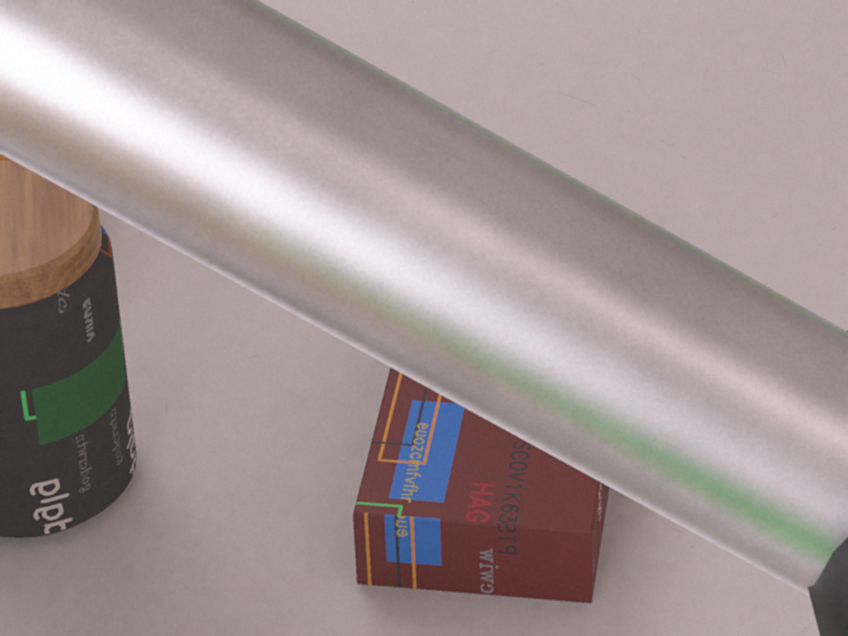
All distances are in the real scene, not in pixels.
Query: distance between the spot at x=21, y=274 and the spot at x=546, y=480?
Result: roughly 0.207 m
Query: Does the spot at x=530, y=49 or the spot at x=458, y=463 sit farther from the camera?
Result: the spot at x=530, y=49
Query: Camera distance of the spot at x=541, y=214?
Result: Depth: 0.578 m.
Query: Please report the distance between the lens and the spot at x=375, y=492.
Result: 1.078 m or so.
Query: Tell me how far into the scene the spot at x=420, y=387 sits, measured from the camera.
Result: 1.126 m or so.
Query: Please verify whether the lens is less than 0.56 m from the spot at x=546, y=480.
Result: no
